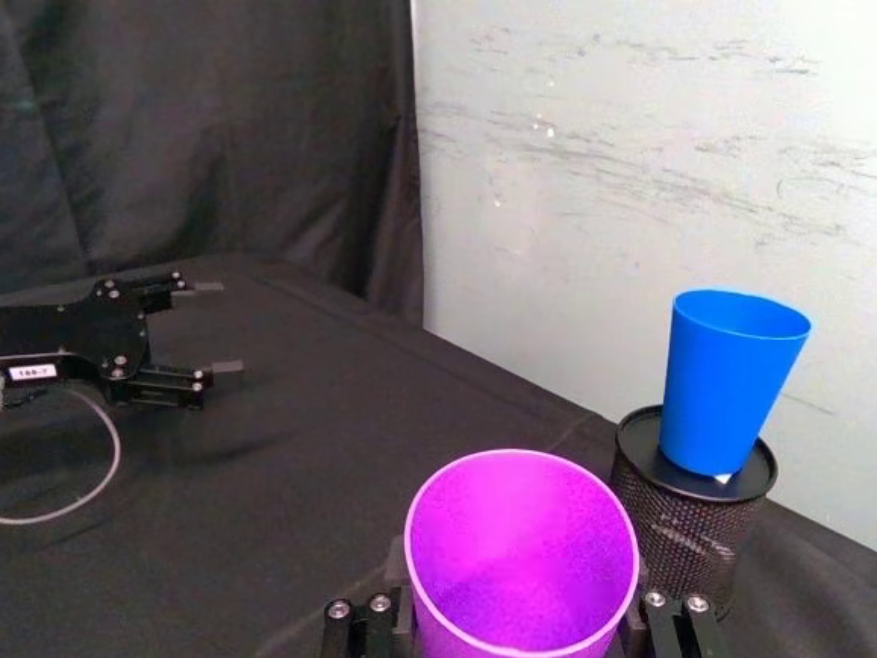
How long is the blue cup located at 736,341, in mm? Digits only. 94
